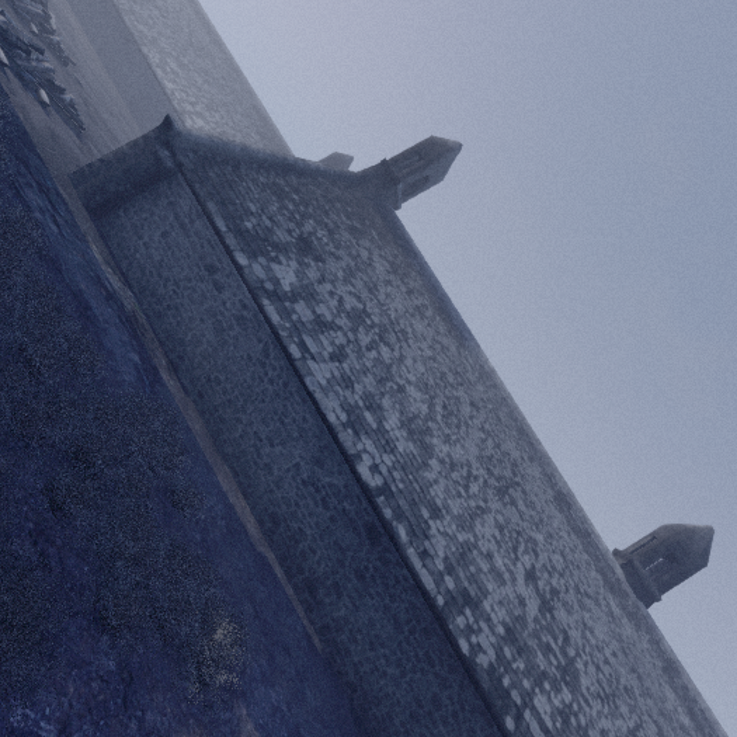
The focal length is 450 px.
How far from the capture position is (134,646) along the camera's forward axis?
541 centimetres

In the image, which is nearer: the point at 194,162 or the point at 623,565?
the point at 194,162

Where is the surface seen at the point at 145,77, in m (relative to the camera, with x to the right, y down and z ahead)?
(-15.48, -20.21, 33.64)

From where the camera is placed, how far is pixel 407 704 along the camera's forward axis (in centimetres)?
1030

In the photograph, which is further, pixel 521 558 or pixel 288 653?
pixel 521 558

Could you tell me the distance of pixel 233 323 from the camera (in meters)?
12.5

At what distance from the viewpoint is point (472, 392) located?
648 inches

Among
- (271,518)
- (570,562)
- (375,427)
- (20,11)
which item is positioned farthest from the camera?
(20,11)

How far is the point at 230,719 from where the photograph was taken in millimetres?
6247

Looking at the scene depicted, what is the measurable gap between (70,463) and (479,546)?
1033cm

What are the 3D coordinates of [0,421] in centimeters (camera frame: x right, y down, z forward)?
(-413, 62, 529)

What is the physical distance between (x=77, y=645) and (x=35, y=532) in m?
1.33

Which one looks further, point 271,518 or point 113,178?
point 113,178

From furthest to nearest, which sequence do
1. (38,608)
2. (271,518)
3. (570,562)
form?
(570,562) → (271,518) → (38,608)

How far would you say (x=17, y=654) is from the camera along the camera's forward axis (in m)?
4.00

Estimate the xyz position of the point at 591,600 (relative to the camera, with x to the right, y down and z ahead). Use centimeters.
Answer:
(769, 797, 1458)

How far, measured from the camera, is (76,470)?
6.42 m

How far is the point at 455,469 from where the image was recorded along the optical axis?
1353cm

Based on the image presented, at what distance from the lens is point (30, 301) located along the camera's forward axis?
287 inches

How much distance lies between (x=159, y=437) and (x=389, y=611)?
679 cm

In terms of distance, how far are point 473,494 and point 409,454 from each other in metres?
2.61

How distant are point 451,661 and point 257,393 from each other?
27.1ft

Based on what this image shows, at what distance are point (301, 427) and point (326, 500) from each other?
1994 millimetres
